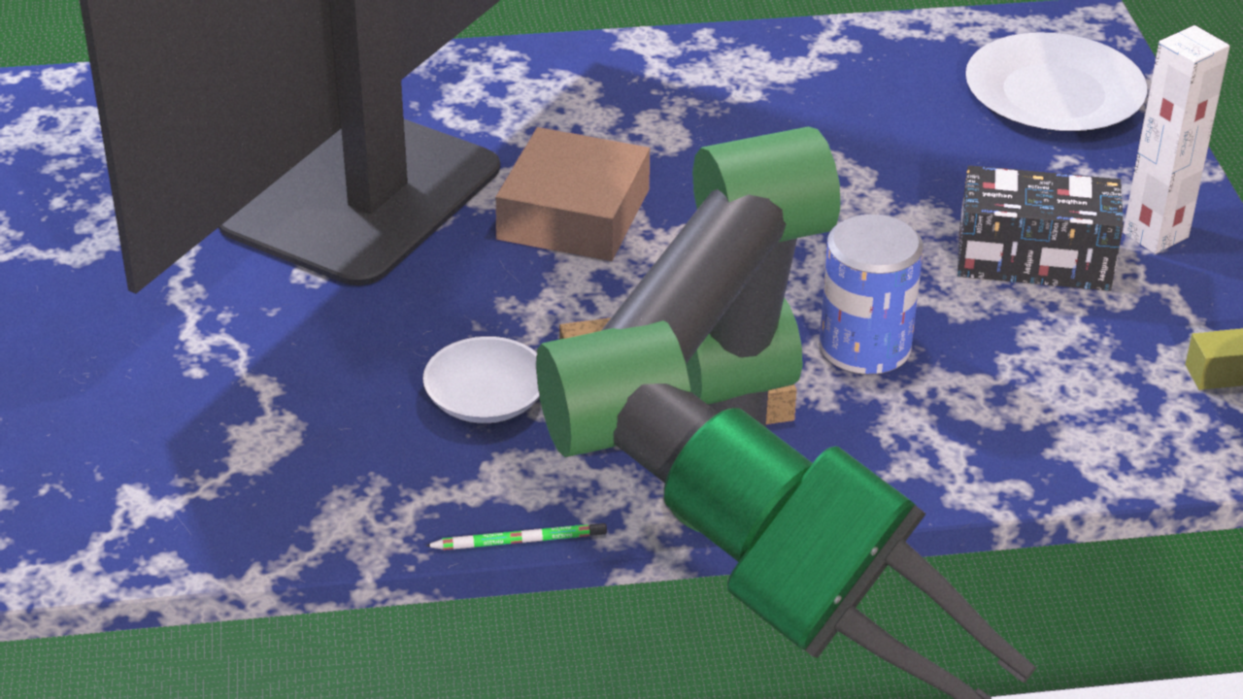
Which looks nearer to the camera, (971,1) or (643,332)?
(643,332)

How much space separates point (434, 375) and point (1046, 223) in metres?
0.516

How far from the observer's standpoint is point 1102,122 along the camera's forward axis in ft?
6.633

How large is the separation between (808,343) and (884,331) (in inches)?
3.27

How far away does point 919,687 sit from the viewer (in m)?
2.498

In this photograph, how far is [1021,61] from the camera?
2116 mm

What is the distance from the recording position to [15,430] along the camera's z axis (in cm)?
170.8

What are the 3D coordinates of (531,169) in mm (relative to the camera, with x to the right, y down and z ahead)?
(-77, -154, 1903)

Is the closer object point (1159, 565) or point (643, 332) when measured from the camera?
point (643, 332)

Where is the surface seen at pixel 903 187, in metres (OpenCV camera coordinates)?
(0.250, -0.143, 1.966)

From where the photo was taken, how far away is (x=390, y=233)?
1.890m

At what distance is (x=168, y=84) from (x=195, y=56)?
1.32 inches

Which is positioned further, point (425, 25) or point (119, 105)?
point (425, 25)

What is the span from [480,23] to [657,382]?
92.76 inches

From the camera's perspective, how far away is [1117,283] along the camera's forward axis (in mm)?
1862

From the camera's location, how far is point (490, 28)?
3.571m

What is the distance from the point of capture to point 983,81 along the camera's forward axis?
2.079m
